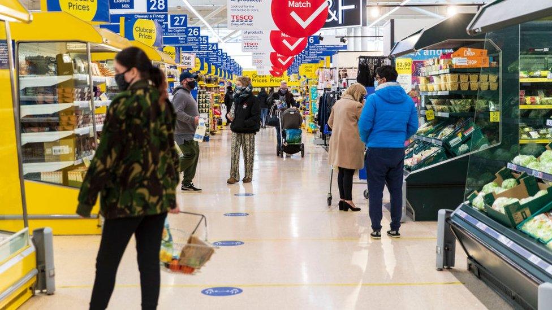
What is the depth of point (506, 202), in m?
4.500
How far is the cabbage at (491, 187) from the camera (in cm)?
491.0
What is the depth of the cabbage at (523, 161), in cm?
472.7
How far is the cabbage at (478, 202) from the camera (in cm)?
485.9
